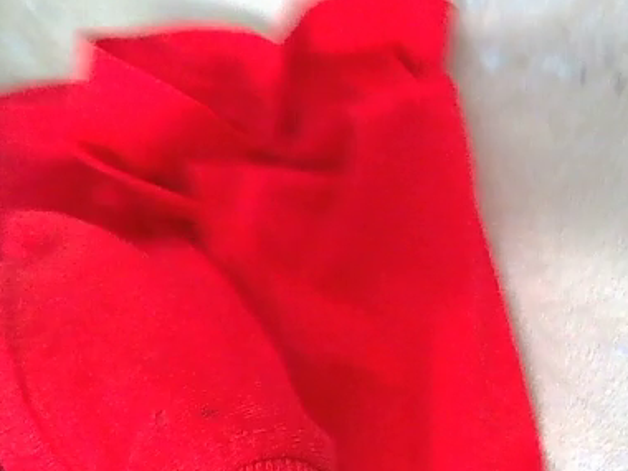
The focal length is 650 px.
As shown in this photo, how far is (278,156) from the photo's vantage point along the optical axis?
0.643ft

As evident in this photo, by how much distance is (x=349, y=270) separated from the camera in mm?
184

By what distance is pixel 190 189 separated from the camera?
20.2 centimetres

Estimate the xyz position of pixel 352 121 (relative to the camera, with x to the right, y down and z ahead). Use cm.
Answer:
(1.1, -3.1, 18.4)

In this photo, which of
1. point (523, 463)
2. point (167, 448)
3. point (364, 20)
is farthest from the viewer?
point (364, 20)

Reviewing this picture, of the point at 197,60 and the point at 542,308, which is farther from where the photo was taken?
the point at 197,60

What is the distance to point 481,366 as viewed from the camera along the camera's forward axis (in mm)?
172

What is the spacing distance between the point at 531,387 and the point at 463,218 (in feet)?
0.160

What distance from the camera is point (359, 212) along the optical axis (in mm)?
183

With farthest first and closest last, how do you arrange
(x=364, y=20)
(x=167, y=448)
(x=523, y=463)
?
(x=364, y=20) → (x=523, y=463) → (x=167, y=448)

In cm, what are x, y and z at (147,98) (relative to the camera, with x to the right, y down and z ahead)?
(-5.2, -4.3, 20.7)

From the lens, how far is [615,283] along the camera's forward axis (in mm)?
165

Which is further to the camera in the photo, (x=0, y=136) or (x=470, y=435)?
(x=0, y=136)

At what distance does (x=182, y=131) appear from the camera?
0.204 meters

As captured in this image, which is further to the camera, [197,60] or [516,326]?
[197,60]

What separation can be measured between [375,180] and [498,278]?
4.3cm

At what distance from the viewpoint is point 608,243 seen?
0.546 feet

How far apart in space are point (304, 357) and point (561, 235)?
76mm

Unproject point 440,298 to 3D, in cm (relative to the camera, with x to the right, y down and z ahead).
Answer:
(3.5, 1.7, 17.8)

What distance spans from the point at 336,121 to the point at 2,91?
0.151 metres

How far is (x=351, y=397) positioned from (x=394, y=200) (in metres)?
0.056

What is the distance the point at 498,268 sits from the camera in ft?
0.583

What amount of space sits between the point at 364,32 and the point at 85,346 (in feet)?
0.382
